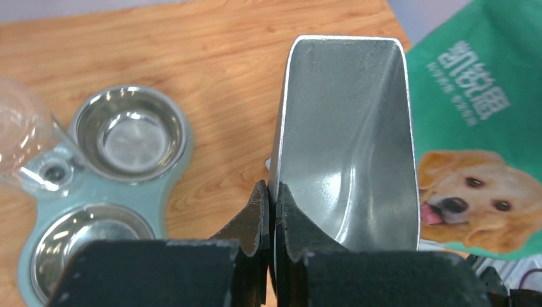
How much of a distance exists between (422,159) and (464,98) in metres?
0.06

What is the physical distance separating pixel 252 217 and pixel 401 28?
2.685 ft

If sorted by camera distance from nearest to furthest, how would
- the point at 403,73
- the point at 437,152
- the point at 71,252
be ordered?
the point at 403,73
the point at 437,152
the point at 71,252

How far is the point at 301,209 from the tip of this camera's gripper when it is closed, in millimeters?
23

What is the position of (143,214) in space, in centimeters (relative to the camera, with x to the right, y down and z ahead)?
(-16.0, 7.1, 33.1)

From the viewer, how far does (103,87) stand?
0.40 m

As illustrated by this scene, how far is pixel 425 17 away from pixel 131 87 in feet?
2.43

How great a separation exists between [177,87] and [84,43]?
14.4 centimetres

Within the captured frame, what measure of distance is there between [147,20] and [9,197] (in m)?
0.32

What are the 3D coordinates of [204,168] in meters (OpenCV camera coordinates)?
(-0.111, 0.019, 0.429)

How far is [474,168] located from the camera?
0.743 ft

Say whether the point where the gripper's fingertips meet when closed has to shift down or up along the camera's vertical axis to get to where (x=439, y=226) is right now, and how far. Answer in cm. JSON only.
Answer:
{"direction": "down", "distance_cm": 5.3}

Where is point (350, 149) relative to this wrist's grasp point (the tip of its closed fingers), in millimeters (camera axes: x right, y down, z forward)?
(43, -21, 4)

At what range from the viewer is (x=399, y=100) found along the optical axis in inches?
5.08

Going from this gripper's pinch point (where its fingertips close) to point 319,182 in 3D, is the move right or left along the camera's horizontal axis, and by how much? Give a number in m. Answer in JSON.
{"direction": "right", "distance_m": 0.027}

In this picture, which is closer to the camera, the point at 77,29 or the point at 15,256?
the point at 15,256

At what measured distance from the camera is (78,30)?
41.0 cm

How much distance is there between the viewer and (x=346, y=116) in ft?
0.46

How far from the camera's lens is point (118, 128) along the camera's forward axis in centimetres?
38.0

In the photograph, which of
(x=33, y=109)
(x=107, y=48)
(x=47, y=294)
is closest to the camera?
(x=33, y=109)

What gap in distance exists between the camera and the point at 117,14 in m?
0.44

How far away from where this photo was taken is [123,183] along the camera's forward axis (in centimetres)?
33.0

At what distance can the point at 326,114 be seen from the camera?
13.9 centimetres

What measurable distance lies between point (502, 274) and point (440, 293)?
0.82 m

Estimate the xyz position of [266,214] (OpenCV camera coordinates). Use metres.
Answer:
(-0.003, 0.021, 0.101)

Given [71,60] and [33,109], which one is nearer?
[33,109]

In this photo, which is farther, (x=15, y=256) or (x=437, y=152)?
(x=15, y=256)
